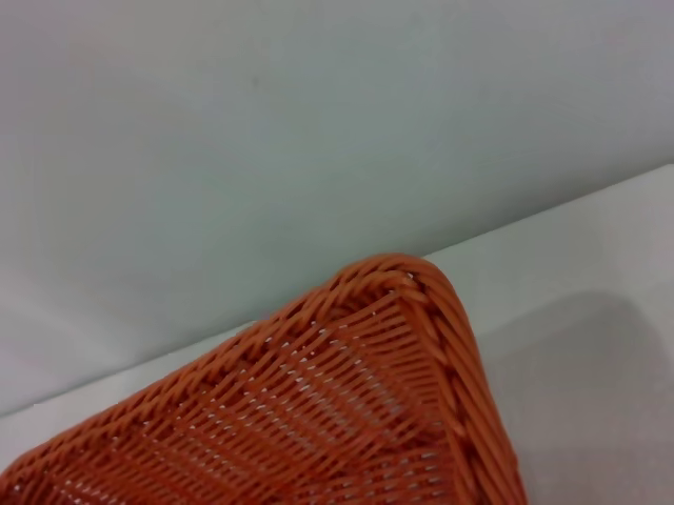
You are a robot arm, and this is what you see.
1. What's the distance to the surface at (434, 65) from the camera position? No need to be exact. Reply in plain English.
The surface at (434, 65) appears at a camera distance of 32 centimetres.
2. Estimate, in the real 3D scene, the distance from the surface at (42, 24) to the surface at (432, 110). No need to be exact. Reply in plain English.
Between the surface at (42, 24) and the surface at (432, 110), the distance is 20 centimetres.
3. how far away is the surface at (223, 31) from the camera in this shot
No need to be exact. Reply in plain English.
Looking through the camera, the surface at (223, 31) is about 31 centimetres away.
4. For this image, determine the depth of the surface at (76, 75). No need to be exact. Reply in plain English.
The surface at (76, 75) lies at roughly 33 centimetres from the camera.
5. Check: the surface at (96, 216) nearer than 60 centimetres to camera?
Yes.
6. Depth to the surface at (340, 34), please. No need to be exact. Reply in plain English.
The depth of the surface at (340, 34) is 31 centimetres.
